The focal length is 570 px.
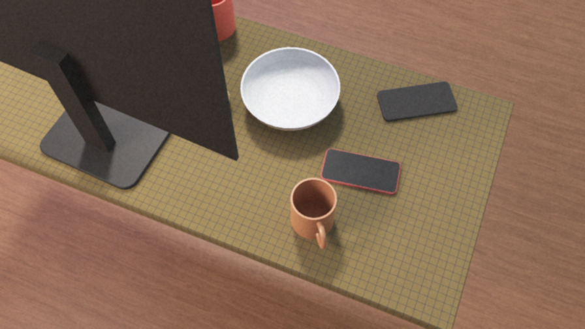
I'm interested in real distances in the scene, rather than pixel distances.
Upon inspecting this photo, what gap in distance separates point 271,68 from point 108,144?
0.361m

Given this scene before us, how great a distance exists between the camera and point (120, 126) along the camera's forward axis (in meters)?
1.138

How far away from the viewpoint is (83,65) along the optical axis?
90.1 cm

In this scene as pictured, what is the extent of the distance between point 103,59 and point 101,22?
0.320 ft

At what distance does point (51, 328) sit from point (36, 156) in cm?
74.3

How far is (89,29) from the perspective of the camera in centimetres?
79.7

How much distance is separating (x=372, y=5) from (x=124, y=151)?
142.5 centimetres

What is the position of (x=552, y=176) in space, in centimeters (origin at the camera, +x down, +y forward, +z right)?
(3.9, 187.4, 84.7)

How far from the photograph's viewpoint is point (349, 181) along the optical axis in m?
1.079

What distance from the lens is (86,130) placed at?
41.76 inches

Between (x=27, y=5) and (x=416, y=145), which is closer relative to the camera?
(x=27, y=5)

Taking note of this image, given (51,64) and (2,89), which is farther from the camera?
(2,89)

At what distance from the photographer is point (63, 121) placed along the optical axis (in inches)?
45.08

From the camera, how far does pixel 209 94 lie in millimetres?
795

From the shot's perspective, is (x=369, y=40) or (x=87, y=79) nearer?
(x=87, y=79)

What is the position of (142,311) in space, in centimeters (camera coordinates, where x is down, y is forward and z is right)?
(42.6, 166.9, -43.8)

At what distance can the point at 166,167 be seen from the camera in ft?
3.625

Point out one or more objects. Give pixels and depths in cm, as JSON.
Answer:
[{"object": "phone", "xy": [416, 101], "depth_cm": 116.6}, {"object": "monitor", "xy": [125, 74], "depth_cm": 86.2}, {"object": "mug", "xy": [313, 205], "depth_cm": 106.1}]
